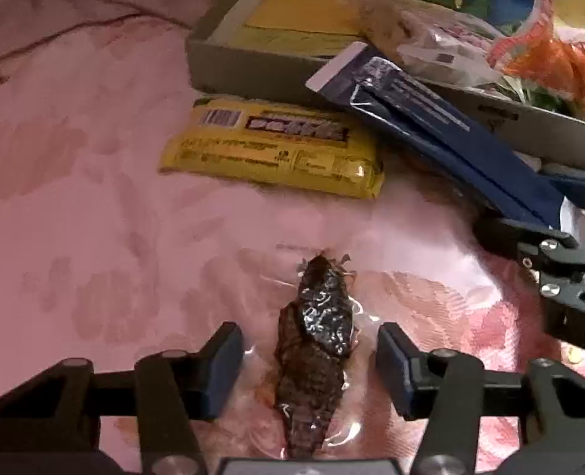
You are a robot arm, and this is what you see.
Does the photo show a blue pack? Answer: yes
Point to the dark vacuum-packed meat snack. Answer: 313,346
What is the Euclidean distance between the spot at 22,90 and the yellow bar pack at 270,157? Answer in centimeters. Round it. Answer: 19
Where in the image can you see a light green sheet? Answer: not in frame
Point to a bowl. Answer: not visible
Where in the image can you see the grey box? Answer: 245,65
